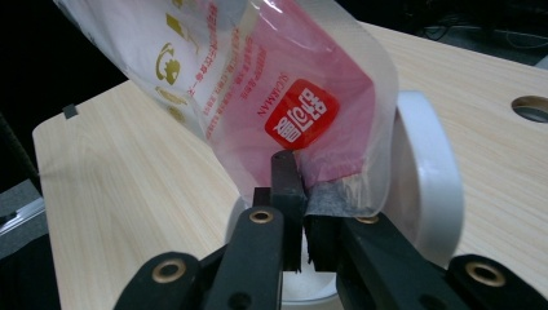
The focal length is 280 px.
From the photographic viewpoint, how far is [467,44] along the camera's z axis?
1480mm

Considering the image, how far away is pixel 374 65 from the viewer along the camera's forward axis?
0.080m

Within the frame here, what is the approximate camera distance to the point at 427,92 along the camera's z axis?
1.224 feet

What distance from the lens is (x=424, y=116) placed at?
3.77 inches

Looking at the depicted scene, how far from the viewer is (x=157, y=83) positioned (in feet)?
0.478

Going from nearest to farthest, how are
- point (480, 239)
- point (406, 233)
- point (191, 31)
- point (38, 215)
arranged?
point (406, 233)
point (191, 31)
point (480, 239)
point (38, 215)

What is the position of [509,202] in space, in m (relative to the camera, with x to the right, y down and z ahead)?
(0.215, 0.043, 0.254)

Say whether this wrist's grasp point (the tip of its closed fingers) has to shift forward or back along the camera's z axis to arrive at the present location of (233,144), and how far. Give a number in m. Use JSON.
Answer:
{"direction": "forward", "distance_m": 0.020}

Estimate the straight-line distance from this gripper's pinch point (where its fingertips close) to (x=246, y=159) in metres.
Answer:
0.029

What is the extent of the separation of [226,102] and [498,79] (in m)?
0.409

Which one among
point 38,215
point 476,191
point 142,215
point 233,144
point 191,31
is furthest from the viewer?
point 38,215

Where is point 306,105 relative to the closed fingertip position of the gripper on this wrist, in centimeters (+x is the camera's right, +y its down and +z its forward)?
(0.2, -2.3, -1.9)

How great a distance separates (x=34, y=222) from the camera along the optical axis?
1.149m

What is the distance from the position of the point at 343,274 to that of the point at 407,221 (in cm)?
2.2

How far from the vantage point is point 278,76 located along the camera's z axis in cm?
9.4

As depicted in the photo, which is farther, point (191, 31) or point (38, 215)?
point (38, 215)

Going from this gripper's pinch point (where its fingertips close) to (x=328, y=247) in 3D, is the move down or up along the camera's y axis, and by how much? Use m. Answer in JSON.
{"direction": "down", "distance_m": 0.018}

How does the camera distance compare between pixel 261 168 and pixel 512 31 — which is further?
pixel 512 31

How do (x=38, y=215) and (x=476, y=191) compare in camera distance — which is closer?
(x=476, y=191)

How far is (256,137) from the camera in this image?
119 mm

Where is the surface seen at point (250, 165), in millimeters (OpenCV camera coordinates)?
(-11, 5, 132)

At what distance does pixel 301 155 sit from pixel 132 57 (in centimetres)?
10.8

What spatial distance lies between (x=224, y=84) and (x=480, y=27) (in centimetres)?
192.7

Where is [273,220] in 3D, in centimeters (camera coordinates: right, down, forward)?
(0.0, 1.6, 6.9)

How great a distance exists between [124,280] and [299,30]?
0.285 m

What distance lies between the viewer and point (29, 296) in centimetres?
34.4

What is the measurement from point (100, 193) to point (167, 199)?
0.099 metres
